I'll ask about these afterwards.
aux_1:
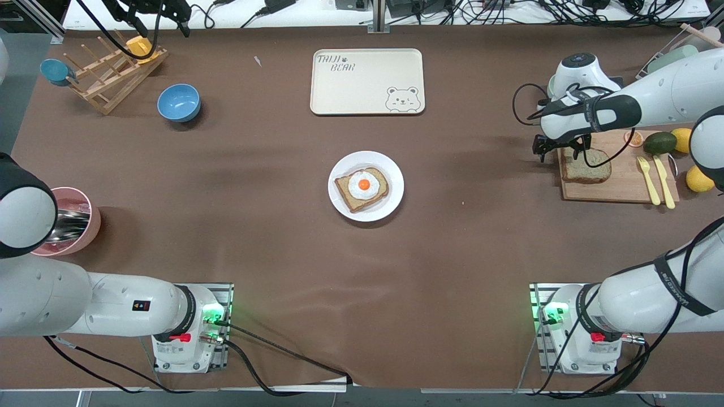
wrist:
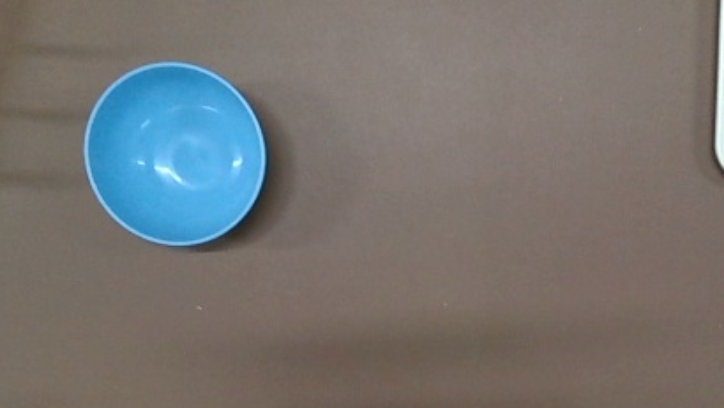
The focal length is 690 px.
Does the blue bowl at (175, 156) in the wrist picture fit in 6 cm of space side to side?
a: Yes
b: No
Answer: b: No
